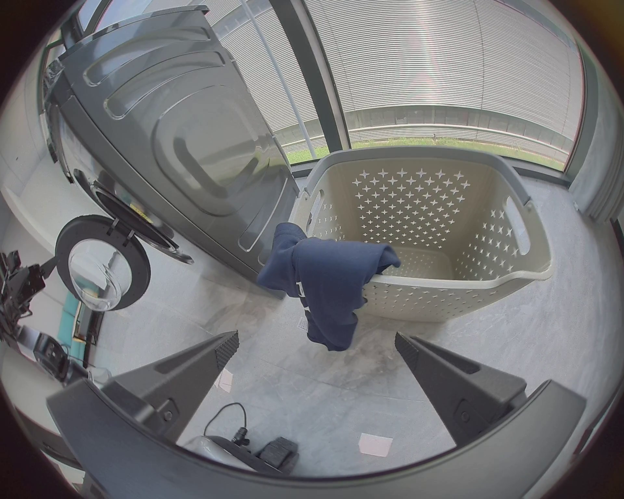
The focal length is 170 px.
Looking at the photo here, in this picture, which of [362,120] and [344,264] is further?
[362,120]

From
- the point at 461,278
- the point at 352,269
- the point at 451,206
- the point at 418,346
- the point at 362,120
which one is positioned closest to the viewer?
the point at 418,346

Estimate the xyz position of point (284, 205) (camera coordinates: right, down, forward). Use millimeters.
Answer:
(-91, -139, 524)

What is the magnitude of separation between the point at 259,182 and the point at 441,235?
516 millimetres

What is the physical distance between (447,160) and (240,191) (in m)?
0.436

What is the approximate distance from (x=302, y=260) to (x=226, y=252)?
23.1 cm

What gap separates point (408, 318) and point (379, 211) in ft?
0.962

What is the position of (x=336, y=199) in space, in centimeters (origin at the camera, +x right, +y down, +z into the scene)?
(5.5, -11.5, 38.2)

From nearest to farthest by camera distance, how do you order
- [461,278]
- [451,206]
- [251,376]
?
[451,206]
[461,278]
[251,376]

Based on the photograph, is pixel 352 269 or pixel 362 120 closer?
pixel 352 269

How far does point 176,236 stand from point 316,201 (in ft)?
0.923

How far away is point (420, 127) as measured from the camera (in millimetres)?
589

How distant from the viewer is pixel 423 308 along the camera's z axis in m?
0.277

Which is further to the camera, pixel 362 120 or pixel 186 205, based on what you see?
pixel 362 120

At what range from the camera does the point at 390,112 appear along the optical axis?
56.9 centimetres

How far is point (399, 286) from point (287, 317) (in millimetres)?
431

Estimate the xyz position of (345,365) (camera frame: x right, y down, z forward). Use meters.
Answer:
(0.091, 0.319, 0.402)

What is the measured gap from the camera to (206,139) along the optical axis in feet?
0.841

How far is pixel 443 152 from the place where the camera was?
23.4 cm

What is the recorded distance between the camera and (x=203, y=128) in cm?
24.5

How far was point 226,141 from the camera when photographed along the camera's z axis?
29.9 centimetres

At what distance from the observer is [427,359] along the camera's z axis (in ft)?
0.210

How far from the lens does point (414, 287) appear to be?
187 mm
